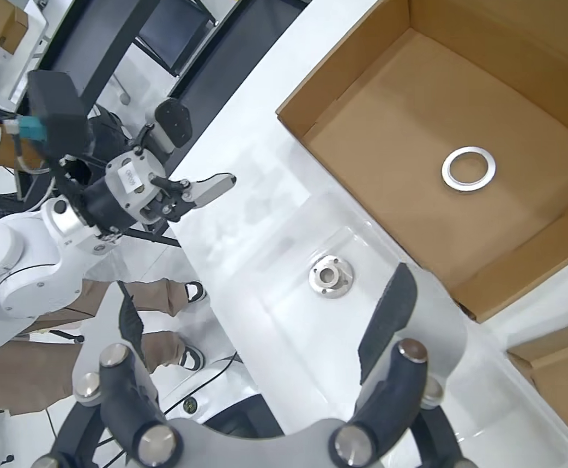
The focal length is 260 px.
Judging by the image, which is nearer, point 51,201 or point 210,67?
point 51,201

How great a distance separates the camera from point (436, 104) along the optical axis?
32.9 centimetres

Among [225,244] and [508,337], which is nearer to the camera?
[508,337]

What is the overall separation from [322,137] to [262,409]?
2.090 ft

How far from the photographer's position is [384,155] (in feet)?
1.140

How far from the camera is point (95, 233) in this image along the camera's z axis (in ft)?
0.838

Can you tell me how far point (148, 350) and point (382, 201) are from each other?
3.274 feet

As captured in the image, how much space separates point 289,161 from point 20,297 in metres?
0.376

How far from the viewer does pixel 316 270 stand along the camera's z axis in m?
0.352

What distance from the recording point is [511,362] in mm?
230

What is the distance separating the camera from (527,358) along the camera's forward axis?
207 mm

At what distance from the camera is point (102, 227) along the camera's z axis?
260 millimetres

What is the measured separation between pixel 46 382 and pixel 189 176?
0.689m

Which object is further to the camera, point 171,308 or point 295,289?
point 171,308

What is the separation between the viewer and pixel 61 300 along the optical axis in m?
0.283

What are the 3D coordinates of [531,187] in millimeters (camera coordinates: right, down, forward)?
(259, -49, 274)

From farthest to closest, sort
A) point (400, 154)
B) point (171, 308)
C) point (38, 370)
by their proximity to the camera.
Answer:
point (171, 308) → point (38, 370) → point (400, 154)

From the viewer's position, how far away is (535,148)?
278mm

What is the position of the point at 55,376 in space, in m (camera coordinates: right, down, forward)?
(-0.626, 0.392, 0.636)

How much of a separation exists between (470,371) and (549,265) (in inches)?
5.29

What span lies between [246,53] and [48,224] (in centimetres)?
76.5

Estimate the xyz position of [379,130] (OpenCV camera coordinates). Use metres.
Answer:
(0.126, -0.135, 0.355)

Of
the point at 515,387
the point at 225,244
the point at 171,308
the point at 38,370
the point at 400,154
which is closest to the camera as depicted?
the point at 515,387
